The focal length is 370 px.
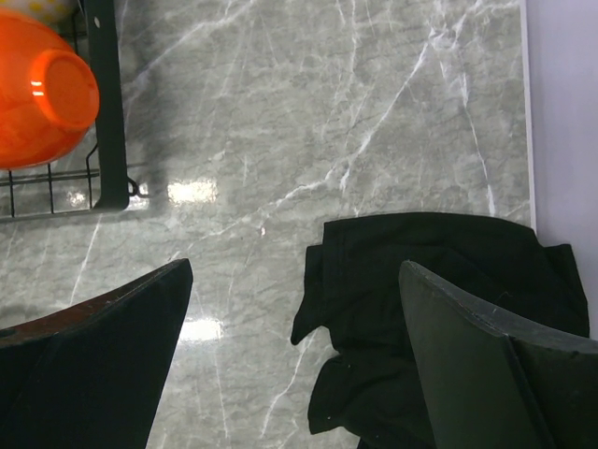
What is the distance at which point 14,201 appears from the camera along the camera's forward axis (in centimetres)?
35.4

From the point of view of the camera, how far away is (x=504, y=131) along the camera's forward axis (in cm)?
35.2

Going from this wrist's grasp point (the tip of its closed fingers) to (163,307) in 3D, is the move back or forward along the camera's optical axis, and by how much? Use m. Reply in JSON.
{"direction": "back", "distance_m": 0.029}

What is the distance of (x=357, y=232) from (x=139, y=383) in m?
0.259

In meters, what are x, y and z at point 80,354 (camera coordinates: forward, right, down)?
(0.077, -0.048, 0.028)

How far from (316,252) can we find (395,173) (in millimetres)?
107

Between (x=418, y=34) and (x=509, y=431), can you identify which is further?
(x=418, y=34)

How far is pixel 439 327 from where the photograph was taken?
0.106m

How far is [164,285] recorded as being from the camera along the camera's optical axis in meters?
0.122

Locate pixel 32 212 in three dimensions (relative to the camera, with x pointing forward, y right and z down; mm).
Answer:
(354, -267, -10)

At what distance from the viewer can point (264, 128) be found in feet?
1.155

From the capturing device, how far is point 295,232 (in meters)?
0.354

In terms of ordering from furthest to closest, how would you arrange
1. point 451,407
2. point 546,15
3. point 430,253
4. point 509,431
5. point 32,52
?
point 546,15 → point 430,253 → point 32,52 → point 451,407 → point 509,431

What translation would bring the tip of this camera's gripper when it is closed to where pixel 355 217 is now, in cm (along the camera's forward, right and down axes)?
(19.8, 5.2, -2.3)

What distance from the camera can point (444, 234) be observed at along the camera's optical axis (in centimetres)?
34.0

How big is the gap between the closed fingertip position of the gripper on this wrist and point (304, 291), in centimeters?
20.9

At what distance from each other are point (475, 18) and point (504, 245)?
0.219 m

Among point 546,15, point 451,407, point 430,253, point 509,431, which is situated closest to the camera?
point 509,431

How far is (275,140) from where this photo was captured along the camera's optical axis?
0.352 meters

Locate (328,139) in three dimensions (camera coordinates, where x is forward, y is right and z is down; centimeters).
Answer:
(35.2, 2.1, -7.9)

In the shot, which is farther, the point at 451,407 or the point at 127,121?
the point at 127,121

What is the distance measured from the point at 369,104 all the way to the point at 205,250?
0.693 feet

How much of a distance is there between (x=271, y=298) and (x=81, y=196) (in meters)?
0.209

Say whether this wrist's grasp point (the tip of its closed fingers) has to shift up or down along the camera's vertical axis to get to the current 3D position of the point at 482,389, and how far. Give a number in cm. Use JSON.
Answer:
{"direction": "down", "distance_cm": 1.8}

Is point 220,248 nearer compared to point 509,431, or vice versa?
point 509,431

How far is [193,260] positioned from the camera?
13.97 inches

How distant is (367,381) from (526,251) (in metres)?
0.191
